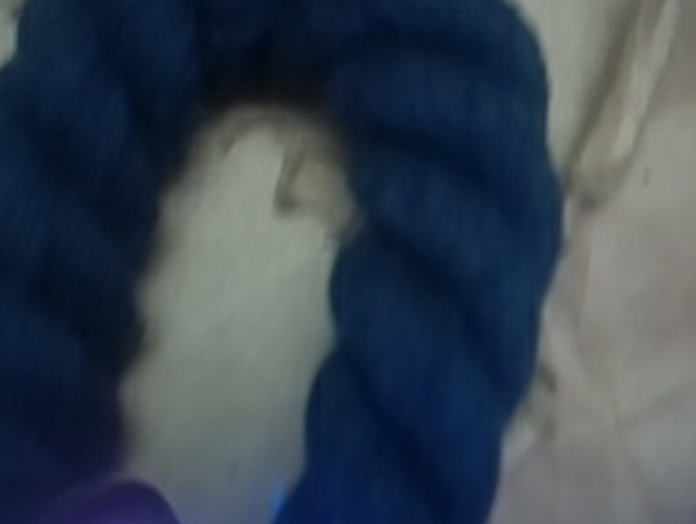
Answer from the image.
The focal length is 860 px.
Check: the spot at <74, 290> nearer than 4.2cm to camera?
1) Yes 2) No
2)

